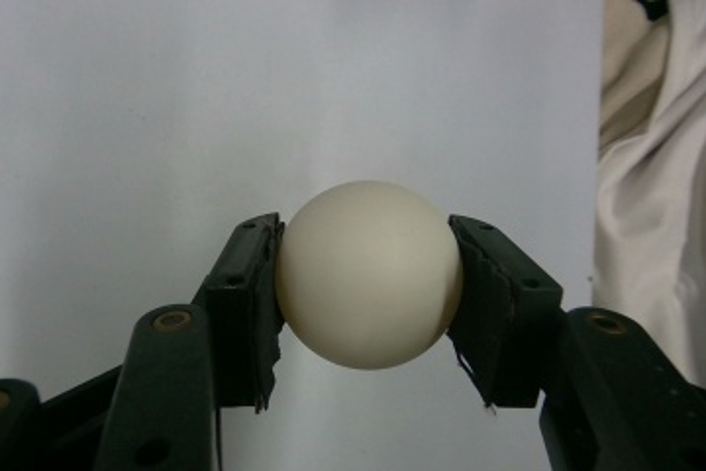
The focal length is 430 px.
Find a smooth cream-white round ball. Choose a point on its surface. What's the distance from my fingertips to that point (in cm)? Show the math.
Where the fingertips would meet: pixel (359, 264), depth ≈ 11.4 cm
Smooth cream-white round ball: pixel (367, 273), depth ≈ 7.0 cm
Ahead = object depth − fingertip depth = 7.0 − 11.4 = -4.4 cm
Right of the fingertips ≈ -0.2 cm
Down from the fingertips ≈ -0.1 cm
Straight-line distance = √(ahead² + right² + down²) = √((-4.4)² + (-0.2)² + (-0.1)²) = 4.4 cm
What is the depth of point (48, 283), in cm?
17.3
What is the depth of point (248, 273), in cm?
6.6
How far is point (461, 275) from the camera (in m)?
0.077
